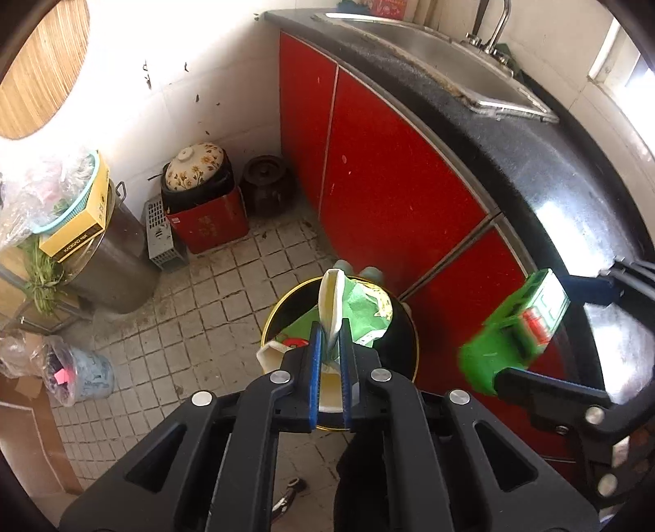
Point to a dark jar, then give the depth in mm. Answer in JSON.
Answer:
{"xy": [268, 182], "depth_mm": 864}

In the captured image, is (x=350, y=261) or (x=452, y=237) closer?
(x=452, y=237)

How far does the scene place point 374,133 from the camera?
1.207ft

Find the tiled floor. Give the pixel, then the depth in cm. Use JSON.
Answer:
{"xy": [213, 287], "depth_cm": 88.3}

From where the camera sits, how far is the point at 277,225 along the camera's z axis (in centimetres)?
102.7

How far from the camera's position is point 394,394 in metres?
0.065

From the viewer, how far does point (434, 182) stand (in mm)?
293

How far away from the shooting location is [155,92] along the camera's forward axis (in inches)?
19.73

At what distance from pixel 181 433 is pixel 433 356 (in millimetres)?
503

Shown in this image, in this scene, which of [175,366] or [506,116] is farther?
[175,366]

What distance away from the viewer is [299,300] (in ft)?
1.344

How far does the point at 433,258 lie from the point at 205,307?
2.613 feet

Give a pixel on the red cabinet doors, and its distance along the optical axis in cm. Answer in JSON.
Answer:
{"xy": [389, 180], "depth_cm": 39.3}

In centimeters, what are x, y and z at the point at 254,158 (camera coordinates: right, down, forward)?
(-29.7, -43.3, 91.3)

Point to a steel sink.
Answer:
(442, 61)

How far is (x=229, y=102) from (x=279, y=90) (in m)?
0.182

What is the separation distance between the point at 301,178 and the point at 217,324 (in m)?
0.614

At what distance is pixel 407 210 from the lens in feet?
1.256

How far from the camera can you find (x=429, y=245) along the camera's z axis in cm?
36.1

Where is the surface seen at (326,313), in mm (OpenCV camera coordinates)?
(-1, 20, 108)

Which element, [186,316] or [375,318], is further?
[186,316]

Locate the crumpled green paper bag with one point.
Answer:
[352,315]

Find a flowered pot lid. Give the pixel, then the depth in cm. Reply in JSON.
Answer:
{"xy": [195, 166], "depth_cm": 67.8}
